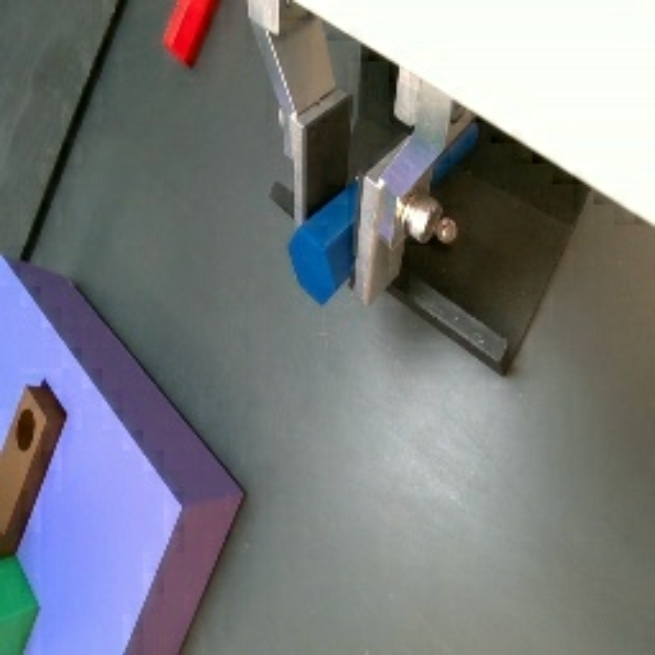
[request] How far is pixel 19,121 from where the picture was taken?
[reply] about 351 millimeters
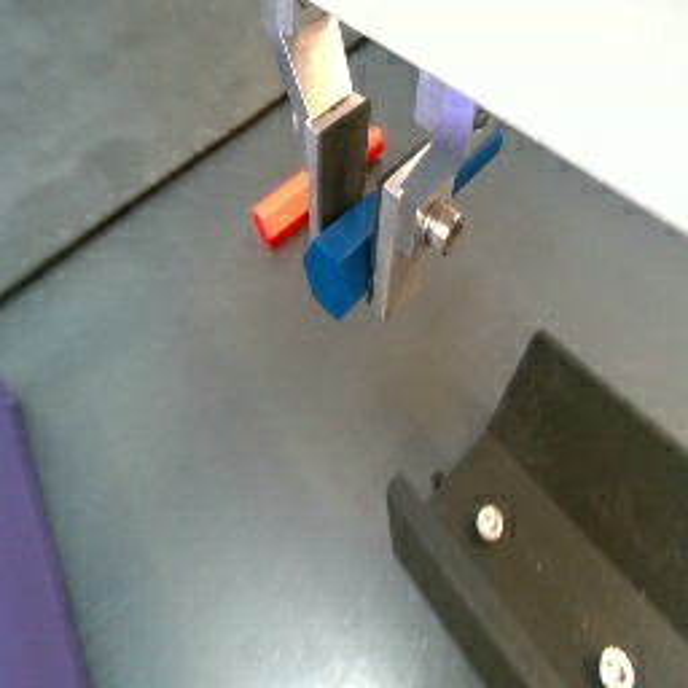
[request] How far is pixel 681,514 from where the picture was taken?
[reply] about 140 millimeters
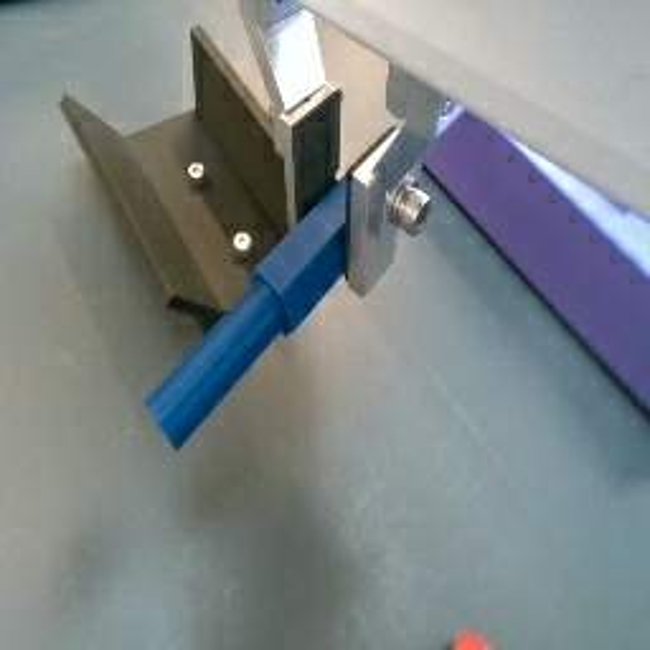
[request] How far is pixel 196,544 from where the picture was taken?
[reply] about 168 millimeters
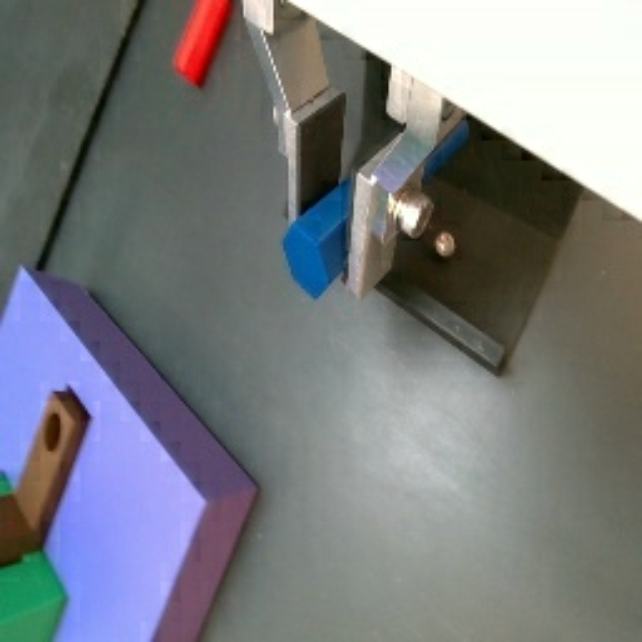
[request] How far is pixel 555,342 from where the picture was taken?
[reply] about 191 millimeters
